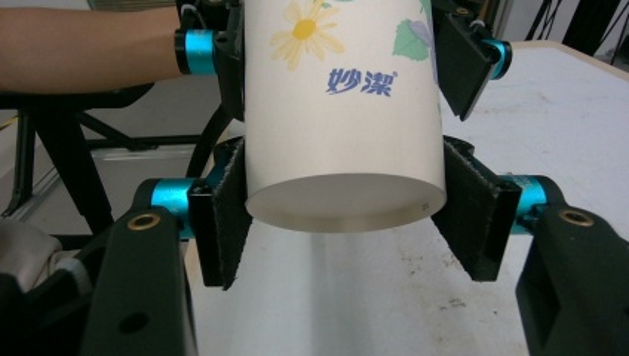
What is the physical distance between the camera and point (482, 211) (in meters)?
0.079

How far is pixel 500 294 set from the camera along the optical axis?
0.637ft

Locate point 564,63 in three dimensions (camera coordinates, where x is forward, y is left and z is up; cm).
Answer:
(46.4, -36.5, 16.8)

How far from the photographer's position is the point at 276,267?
0.220 m

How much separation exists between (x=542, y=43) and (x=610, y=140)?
0.306 meters

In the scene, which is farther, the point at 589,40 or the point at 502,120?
the point at 589,40

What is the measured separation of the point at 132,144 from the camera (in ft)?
5.040

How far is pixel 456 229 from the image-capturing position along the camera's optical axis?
0.092m

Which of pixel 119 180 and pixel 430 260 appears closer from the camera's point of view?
pixel 430 260

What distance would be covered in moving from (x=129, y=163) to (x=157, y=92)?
71.4cm

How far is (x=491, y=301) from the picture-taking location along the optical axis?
0.191m

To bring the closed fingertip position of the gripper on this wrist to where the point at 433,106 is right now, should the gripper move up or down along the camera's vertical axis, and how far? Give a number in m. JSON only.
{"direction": "up", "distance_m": 0.028}

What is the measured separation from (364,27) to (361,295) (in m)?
0.166

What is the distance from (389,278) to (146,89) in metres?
0.387

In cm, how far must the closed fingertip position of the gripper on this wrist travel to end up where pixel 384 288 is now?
11.5

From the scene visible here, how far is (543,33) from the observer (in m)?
1.085

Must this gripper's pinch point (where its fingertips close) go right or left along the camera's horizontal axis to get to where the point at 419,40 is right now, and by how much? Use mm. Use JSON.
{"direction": "right", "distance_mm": 18}

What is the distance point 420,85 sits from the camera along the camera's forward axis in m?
0.081

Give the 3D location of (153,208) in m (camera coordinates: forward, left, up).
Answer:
(0.076, 0.038, -0.007)

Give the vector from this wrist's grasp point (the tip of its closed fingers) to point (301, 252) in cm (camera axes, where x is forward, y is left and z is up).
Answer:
(11.6, 1.7, -4.4)

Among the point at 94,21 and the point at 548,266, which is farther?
the point at 94,21

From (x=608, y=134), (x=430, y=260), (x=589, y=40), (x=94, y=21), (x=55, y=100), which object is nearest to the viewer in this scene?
(x=430, y=260)

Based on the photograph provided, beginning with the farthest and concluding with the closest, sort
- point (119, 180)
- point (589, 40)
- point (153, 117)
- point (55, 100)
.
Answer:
point (153, 117) → point (119, 180) → point (589, 40) → point (55, 100)

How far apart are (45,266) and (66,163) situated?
158mm

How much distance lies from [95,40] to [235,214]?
0.989ft

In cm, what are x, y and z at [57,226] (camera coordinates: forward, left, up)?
(120.6, 96.7, -17.9)

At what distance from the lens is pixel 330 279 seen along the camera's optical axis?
21.0 cm
